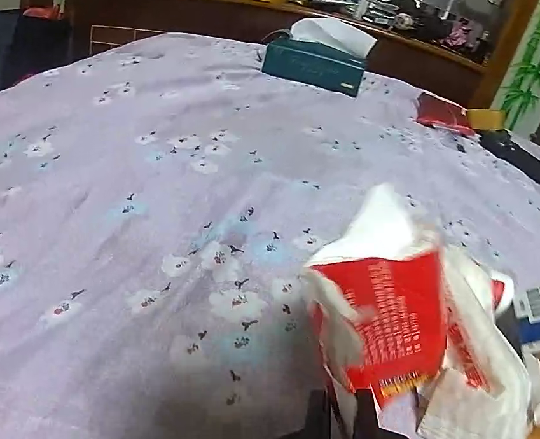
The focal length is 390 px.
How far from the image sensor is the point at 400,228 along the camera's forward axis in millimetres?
126

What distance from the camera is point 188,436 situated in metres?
0.135

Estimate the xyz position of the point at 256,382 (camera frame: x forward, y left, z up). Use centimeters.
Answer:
(16.0, 0.7, -7.0)

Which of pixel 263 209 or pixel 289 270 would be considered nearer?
pixel 289 270

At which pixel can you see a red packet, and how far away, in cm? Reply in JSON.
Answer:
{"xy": [443, 114], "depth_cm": 54.8}

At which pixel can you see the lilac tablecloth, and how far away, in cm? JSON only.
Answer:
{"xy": [121, 163], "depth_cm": 29.1}

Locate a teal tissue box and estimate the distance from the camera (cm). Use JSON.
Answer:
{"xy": [315, 62], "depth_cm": 53.5}

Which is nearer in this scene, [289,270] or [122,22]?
[289,270]

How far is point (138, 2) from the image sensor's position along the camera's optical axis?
0.921m

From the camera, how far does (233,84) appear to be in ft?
1.613

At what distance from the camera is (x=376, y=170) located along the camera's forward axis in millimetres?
353

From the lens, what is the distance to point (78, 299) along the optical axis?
18.2 cm

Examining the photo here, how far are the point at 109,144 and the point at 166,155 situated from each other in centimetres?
5.7

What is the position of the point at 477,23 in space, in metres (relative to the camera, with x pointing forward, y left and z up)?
(0.833, -0.500, 0.546)

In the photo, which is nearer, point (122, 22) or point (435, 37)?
point (435, 37)

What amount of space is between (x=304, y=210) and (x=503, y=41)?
82.4cm

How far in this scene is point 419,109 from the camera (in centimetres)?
56.6

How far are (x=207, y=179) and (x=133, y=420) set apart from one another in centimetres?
18.8

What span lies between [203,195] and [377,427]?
0.211m

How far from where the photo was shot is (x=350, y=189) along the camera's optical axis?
312 mm

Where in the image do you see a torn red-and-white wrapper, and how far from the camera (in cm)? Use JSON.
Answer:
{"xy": [388, 316], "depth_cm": 11.9}
